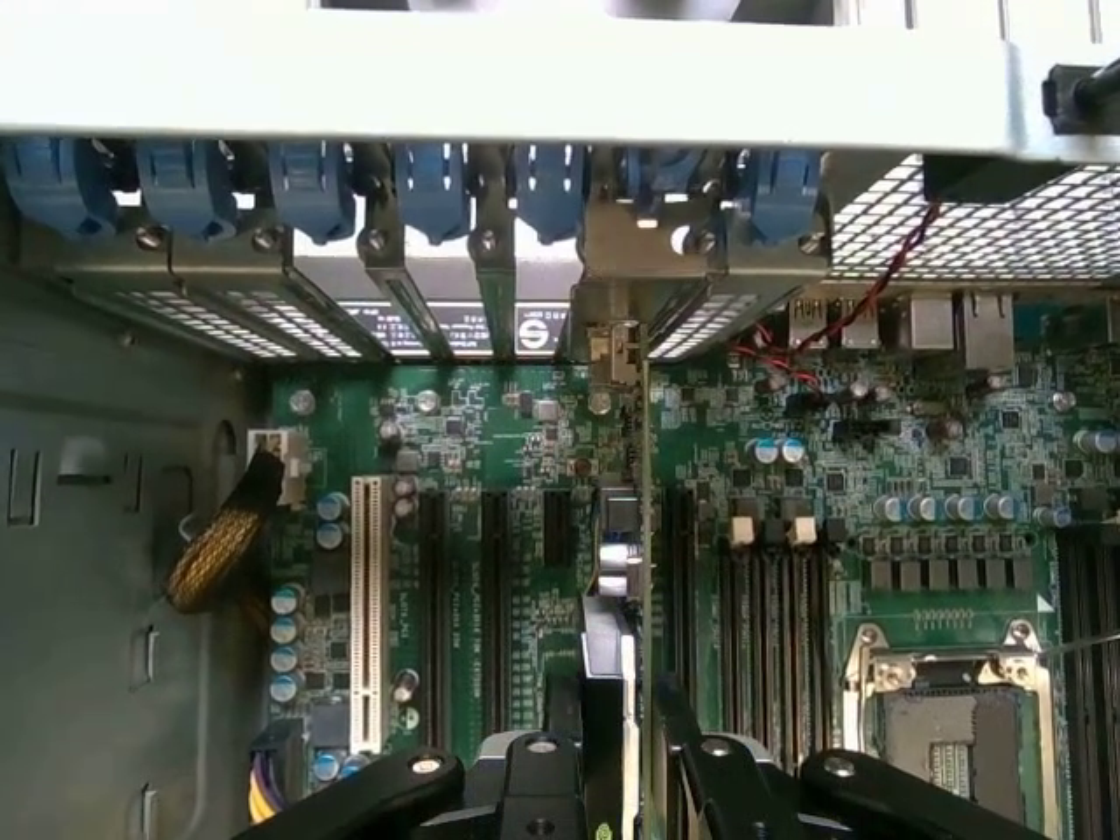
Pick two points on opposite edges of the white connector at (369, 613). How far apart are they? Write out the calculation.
True span ≈ 8.5 cm
Edges: (368, 750), (372, 477)
Span in the image = √((372 - 368)² + (750 - 477)²) = 273 px
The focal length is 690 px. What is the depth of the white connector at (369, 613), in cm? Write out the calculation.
Distance = focal length × true span / span in the image = 690 × 8.5 / 273 = 21.5 cm
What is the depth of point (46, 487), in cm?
13.2
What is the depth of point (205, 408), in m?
0.20
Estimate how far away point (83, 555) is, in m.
0.14
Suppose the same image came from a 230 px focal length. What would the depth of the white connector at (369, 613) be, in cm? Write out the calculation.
Distance = focal length × true span / span in the image = 230 × 8.5 / 273 = 7.2 cm
